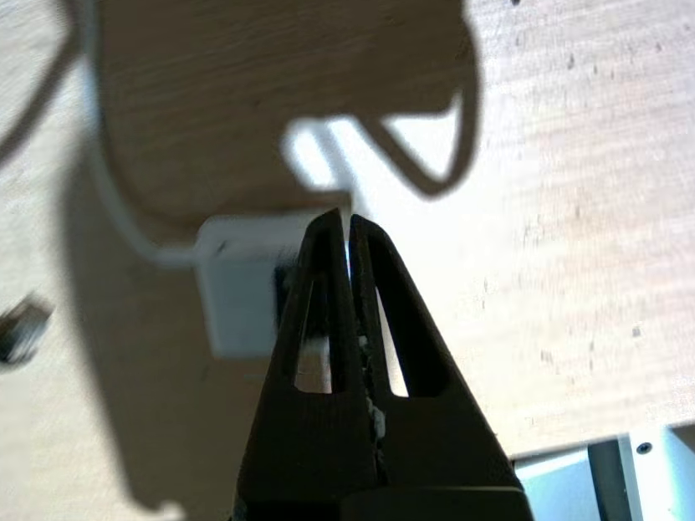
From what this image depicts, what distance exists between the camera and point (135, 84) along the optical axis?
180 mm

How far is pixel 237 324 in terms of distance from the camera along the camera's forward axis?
0.218m

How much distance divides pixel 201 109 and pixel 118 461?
0.598 ft

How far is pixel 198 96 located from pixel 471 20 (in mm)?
98

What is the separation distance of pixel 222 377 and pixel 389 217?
0.345ft

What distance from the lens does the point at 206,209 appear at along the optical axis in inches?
8.06

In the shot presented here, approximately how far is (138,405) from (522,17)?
0.740 feet

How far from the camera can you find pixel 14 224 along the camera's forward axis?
0.197 meters

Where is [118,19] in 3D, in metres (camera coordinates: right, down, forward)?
(-0.076, -0.079, 0.170)

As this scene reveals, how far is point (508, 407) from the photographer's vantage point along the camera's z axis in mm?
271

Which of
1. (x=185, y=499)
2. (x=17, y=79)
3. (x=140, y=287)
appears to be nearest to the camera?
(x=17, y=79)

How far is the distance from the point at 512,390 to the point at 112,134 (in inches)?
8.26

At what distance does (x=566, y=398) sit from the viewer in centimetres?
27.3

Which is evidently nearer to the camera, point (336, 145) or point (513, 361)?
point (336, 145)

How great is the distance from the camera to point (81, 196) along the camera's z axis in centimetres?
19.5

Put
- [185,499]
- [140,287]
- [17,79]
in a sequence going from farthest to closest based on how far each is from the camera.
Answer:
[185,499], [140,287], [17,79]

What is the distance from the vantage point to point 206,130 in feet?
0.628

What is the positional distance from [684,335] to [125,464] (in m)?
0.274

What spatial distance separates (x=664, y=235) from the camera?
23.9 centimetres

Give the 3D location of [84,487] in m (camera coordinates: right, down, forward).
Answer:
(-0.136, 0.118, 0.268)

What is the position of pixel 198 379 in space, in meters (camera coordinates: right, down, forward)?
(-0.069, 0.054, 0.243)

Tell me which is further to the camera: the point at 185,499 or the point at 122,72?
the point at 185,499
